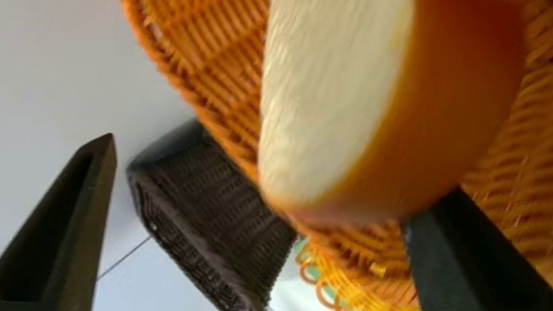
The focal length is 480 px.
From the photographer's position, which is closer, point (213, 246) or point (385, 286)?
point (385, 286)

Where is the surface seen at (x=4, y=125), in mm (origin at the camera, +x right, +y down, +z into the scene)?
(-153, -17, 255)

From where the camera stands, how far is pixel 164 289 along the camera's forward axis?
89.4 centimetres

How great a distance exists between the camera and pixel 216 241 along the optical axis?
44.1 centimetres

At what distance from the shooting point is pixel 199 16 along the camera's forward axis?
0.806 ft

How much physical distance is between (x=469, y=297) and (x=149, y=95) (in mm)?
326

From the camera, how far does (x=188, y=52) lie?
0.806ft

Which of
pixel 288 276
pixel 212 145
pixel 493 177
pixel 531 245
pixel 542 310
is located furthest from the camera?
pixel 288 276

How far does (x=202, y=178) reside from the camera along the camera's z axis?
1.555 feet

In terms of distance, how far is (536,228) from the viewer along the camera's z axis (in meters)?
0.14

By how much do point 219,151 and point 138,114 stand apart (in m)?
0.13

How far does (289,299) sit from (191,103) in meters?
0.58

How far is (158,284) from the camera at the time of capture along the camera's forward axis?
895 millimetres

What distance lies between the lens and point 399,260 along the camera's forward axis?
206 mm

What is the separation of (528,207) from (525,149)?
0.075 ft

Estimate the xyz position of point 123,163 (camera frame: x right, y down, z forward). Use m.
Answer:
(-0.150, 0.007, 0.458)

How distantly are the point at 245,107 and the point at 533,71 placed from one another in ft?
0.40

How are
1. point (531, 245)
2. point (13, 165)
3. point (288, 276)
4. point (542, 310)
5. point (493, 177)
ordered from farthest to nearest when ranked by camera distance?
point (288, 276) → point (13, 165) → point (493, 177) → point (531, 245) → point (542, 310)

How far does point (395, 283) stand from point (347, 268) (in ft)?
0.11

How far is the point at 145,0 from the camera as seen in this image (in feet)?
0.76

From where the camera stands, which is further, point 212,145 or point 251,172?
point 212,145

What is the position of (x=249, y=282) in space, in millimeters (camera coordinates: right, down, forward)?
(-25, 116, 437)

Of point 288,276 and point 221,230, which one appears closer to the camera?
point 221,230
